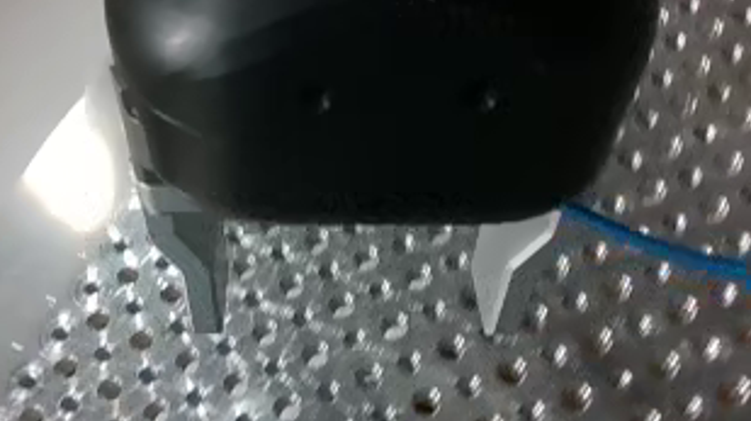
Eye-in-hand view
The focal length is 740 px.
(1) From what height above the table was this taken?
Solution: 9.0 in.
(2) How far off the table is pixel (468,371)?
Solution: 0.0 in.
